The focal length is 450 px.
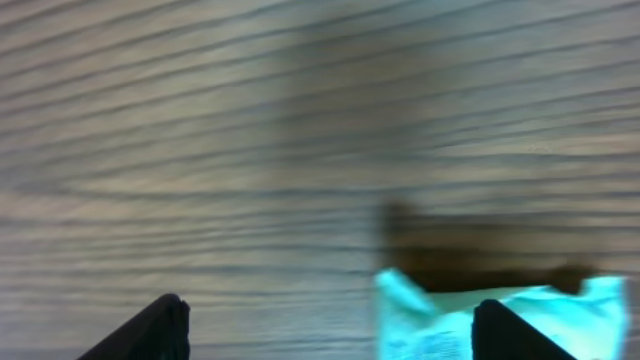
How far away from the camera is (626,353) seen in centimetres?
16.4

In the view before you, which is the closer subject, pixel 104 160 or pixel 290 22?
pixel 290 22

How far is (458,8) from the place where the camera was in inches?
5.47

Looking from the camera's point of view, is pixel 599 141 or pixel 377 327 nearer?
pixel 599 141

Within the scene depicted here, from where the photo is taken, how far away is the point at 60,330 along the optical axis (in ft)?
0.651

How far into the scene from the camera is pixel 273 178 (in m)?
0.165

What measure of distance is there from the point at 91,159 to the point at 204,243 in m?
0.053

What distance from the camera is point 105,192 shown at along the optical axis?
0.176 meters

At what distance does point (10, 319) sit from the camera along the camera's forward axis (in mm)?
201

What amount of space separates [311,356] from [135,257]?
80 millimetres

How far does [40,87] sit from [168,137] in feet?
0.169

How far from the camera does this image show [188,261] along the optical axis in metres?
0.180

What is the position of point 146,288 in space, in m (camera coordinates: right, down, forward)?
(-0.070, 0.044, 0.186)

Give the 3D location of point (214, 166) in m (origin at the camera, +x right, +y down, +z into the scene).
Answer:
(-0.039, -0.005, 0.167)

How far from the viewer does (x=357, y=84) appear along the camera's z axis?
151mm

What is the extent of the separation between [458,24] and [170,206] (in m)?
0.123

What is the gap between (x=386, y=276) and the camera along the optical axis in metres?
0.164

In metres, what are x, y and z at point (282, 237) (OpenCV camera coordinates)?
(-0.014, 0.022, 0.171)

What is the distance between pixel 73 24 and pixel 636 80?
7.56 inches
